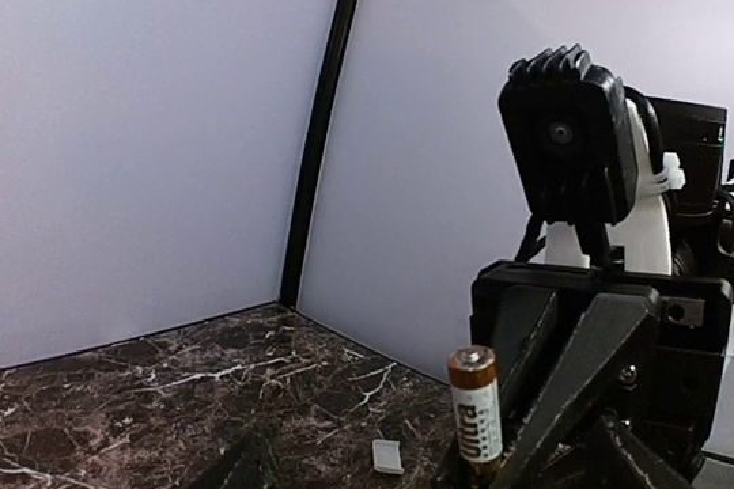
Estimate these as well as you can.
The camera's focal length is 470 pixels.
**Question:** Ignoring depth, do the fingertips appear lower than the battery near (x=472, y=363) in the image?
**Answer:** yes

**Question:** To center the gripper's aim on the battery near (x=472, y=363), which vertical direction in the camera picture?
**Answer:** up

